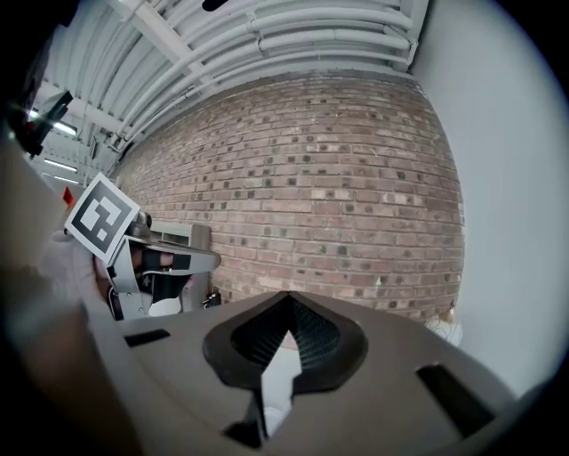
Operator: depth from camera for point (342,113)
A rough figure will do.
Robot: The camera is 57 centimeters from point (342,113).
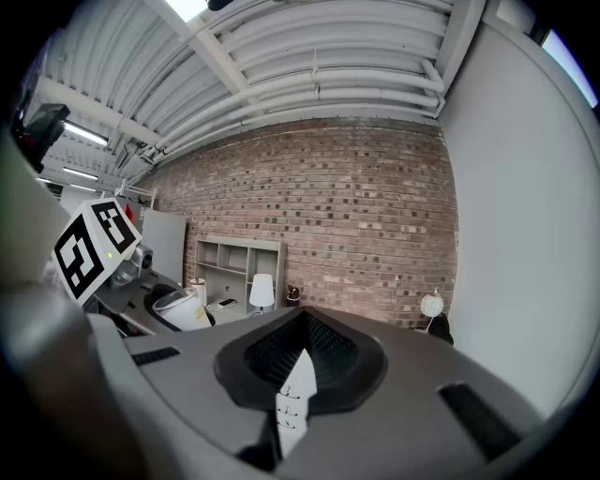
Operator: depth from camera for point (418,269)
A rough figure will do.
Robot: The camera is 85 centimeters from point (418,269).
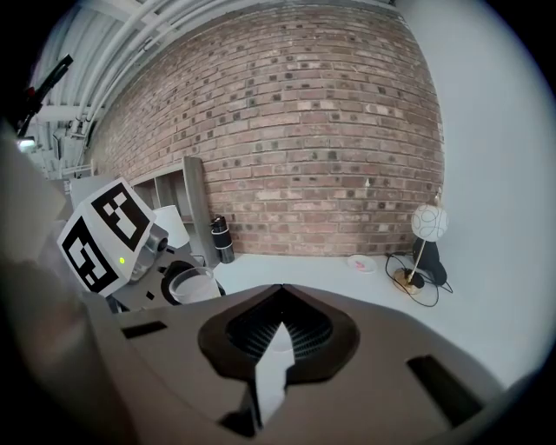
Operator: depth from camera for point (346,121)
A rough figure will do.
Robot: The camera is 46 centimeters from point (346,121).
